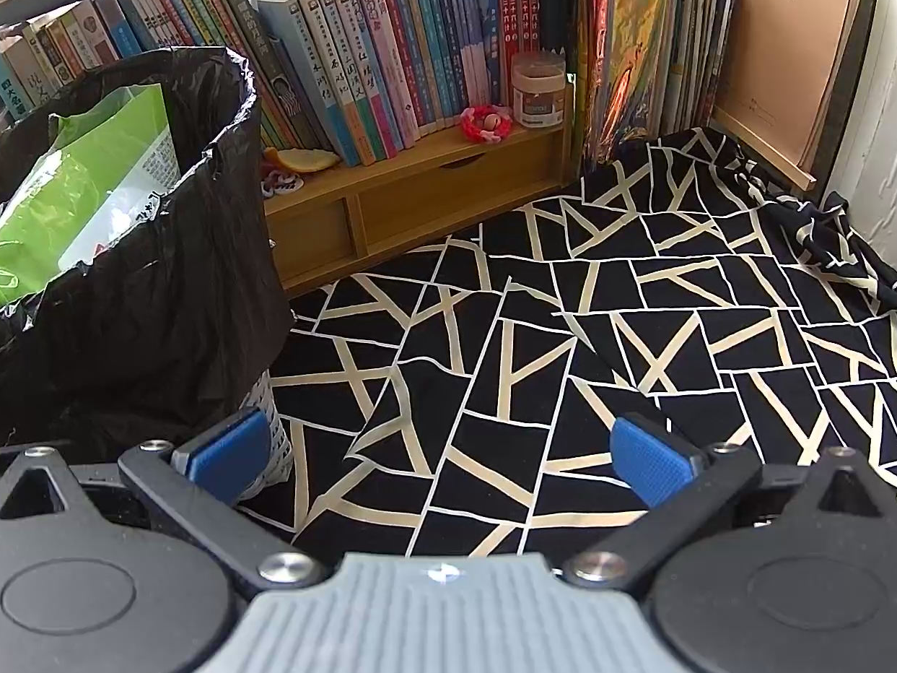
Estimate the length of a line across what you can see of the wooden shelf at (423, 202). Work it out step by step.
Physical size ≈ 9.0 cm
Edge pixels: (403, 151), (437, 238)
Apparent size = √((437 - 403)² + (238 - 151)²) = 93 px
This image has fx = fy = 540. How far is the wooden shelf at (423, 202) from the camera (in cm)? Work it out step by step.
Depth = focal length · physical size / apparent size = 540 · 9.0 / 93 = 52.3 cm
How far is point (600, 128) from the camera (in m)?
0.530
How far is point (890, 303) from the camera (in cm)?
38.3
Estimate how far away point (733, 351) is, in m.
0.400
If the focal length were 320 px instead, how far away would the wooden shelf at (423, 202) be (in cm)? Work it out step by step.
Depth = focal length · physical size / apparent size = 320 · 9.0 / 93 = 31.0 cm
